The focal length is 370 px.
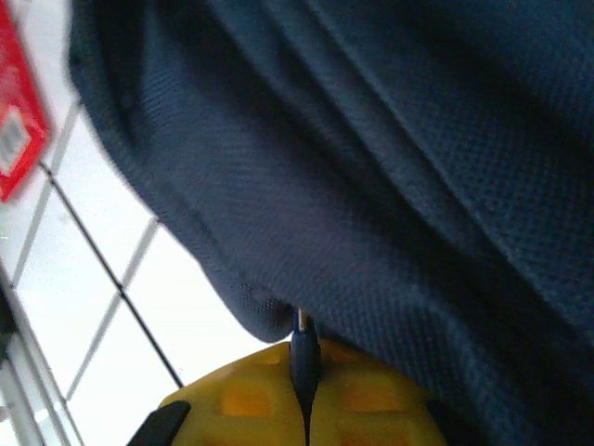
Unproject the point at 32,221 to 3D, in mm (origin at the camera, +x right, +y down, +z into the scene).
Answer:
(-178, -4, 245)

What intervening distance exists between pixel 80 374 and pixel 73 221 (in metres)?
0.091

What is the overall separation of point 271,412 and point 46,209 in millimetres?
236

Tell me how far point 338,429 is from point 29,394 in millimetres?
290

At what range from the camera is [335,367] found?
76mm

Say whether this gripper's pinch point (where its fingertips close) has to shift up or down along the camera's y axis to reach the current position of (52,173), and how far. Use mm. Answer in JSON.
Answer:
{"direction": "up", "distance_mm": 68}

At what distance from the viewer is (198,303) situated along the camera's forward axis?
156 millimetres

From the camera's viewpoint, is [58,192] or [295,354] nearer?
[295,354]

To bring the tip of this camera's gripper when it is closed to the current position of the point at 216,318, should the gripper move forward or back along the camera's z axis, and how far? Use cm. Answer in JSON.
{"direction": "forward", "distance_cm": 5.7}

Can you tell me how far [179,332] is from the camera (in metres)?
0.163

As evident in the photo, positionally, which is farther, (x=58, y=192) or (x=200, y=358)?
(x=58, y=192)

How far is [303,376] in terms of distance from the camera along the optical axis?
7.1cm

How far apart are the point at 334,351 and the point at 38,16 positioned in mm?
283

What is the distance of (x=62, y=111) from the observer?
0.219 m

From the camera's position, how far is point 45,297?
0.778ft

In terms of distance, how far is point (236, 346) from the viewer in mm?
145

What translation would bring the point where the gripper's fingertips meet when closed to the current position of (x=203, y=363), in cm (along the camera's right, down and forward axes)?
(-4.2, 2.4, 6.2)

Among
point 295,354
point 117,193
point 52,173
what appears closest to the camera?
point 295,354

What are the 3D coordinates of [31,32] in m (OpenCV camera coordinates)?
(-0.176, -0.129, 0.240)

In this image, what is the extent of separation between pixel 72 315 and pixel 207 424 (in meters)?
0.201

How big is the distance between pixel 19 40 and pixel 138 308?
21.0 cm

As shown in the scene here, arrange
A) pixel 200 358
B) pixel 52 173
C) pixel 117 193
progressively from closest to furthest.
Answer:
1. pixel 200 358
2. pixel 117 193
3. pixel 52 173

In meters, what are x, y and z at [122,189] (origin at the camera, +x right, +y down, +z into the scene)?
(-0.089, -0.019, 0.185)

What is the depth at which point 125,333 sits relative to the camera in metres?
0.187

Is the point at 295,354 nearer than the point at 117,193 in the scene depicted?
Yes

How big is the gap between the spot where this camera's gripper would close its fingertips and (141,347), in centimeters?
12.0

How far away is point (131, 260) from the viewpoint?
0.183 m
